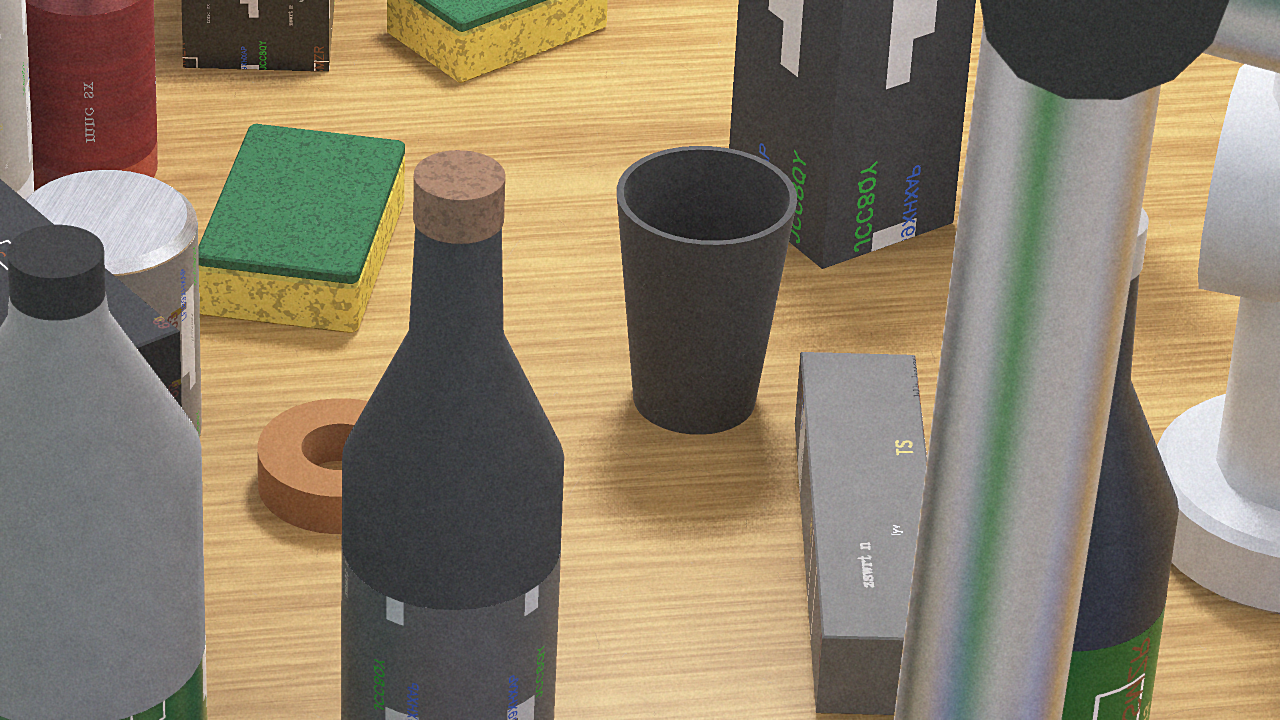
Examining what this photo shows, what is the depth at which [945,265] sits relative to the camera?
6.278ft

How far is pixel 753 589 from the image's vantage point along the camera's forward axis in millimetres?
1717

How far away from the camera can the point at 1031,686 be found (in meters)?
1.264

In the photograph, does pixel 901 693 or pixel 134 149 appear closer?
pixel 901 693

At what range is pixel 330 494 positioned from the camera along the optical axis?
1.725m

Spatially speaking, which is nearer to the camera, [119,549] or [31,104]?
[119,549]

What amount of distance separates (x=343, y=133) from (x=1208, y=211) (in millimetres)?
495

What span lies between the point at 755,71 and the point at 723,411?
0.184 m

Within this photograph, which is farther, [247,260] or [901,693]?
[247,260]

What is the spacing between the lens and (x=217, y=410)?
5.908 feet

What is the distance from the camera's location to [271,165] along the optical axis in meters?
1.897

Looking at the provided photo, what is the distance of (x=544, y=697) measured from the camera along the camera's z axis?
1.508 meters

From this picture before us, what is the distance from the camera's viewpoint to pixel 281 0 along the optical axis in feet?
6.566

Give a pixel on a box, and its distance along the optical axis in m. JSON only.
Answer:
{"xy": [858, 520], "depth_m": 1.694}

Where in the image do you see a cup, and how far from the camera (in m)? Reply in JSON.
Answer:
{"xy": [701, 281], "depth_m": 1.746}

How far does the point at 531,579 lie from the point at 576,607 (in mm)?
238

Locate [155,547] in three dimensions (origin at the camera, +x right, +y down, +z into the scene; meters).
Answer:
(-0.154, 0.060, 1.368)

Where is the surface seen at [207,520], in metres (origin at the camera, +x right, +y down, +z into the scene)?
(-0.175, 0.065, 1.739)

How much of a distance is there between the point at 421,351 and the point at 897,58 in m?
0.489
